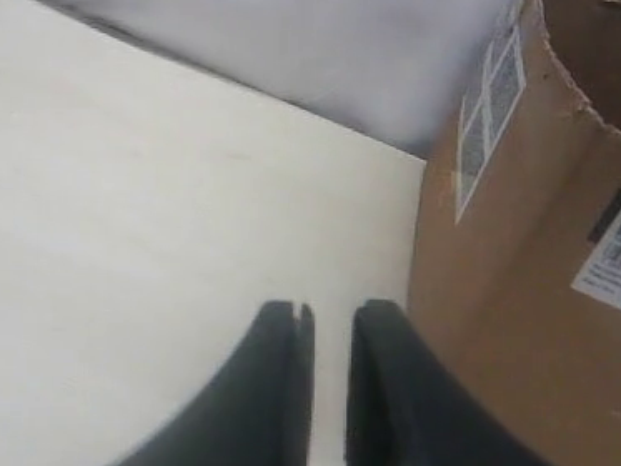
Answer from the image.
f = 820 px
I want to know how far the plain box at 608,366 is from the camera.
The depth of the plain box at 608,366 is 36.6 cm.
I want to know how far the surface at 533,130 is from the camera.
The depth of the surface at 533,130 is 37.6 cm.
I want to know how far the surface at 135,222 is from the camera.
The depth of the surface at 135,222 is 49.0 cm.
